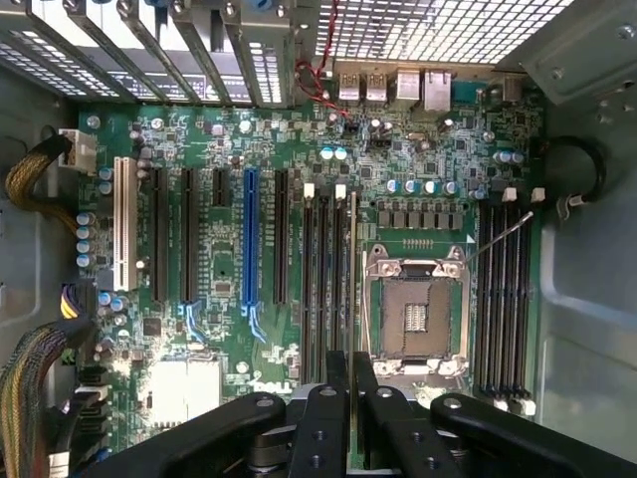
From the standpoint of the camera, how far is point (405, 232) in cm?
27.4

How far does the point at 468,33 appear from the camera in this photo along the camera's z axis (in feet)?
0.640

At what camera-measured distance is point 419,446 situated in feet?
0.261

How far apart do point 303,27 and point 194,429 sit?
185mm

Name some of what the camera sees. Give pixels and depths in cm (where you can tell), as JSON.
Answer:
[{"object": "socket", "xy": [413, 314], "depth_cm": 27.6}, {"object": "ram", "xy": [353, 270]}]

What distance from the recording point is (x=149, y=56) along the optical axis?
190 millimetres

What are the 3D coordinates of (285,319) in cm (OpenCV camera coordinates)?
(-2.3, 5.2, 27.2)

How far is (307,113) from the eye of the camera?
10.53 inches

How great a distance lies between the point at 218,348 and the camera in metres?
0.269

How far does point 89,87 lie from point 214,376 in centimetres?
19.8

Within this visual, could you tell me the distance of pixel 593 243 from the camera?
0.772 feet

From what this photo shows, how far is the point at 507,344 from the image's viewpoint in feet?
0.909

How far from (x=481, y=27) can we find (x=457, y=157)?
99mm

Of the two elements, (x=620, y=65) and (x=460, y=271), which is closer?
(x=620, y=65)

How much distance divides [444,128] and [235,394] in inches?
9.18

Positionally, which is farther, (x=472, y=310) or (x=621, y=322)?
(x=472, y=310)

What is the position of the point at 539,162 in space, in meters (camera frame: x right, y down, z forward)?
(0.159, -0.058, 0.279)

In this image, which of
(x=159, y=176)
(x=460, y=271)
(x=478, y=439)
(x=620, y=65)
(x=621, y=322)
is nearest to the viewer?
(x=478, y=439)
